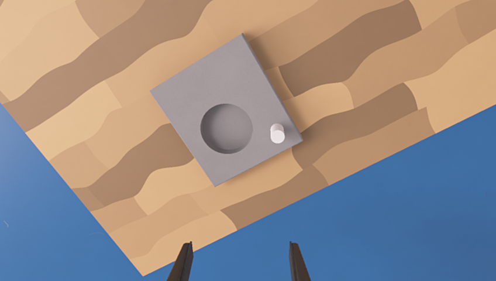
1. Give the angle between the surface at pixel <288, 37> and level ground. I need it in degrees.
about 0°
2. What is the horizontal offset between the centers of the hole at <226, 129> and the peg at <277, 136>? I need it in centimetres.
about 2.8cm
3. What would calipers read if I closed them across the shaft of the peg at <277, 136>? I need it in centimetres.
about 0.7cm
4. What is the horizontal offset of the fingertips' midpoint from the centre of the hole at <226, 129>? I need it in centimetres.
about 2.7cm
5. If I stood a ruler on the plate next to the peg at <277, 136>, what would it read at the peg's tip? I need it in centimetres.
about 1.2cm
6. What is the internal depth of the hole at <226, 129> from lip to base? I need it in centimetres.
about 0.7cm
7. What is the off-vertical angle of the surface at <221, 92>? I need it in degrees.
about 90°
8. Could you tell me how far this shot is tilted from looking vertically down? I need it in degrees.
about 20°
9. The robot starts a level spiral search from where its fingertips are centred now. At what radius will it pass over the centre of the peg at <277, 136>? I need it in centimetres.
about 2.9cm
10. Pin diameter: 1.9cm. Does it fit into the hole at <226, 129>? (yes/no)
yes
